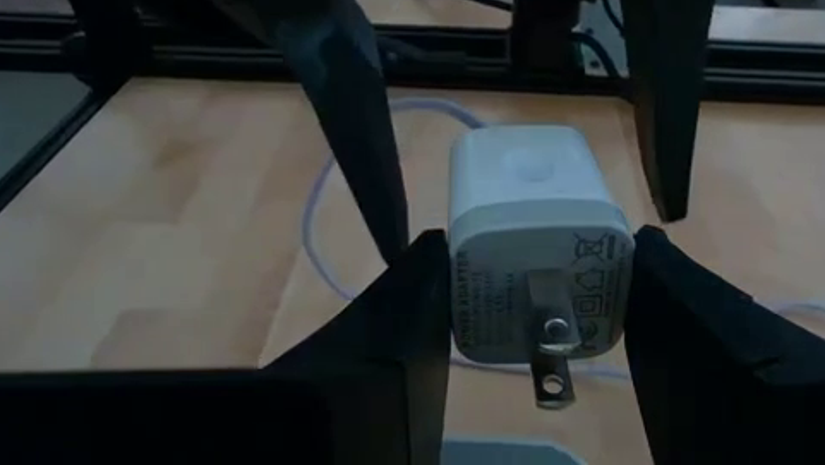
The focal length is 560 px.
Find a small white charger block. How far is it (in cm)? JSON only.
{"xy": [537, 218], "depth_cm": 9.1}
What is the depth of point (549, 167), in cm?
10.5
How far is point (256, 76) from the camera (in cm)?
47.1
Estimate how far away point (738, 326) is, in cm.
6.5
